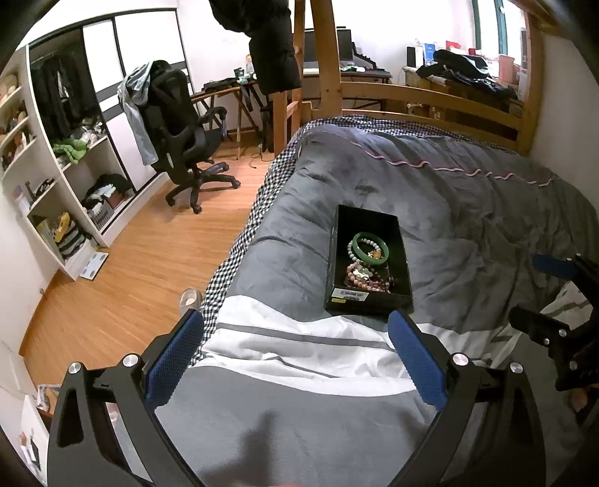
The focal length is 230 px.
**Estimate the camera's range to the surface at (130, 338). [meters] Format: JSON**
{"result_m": 0.902}

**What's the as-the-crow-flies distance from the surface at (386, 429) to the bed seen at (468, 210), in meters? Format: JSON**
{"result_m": 0.530}

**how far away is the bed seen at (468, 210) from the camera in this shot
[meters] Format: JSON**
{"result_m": 0.454}

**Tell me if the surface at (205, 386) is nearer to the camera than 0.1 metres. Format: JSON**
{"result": false}

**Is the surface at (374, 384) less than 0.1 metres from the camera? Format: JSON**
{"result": false}

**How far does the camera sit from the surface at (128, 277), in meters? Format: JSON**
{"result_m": 1.186}

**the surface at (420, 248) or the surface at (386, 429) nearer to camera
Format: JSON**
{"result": "surface at (386, 429)"}

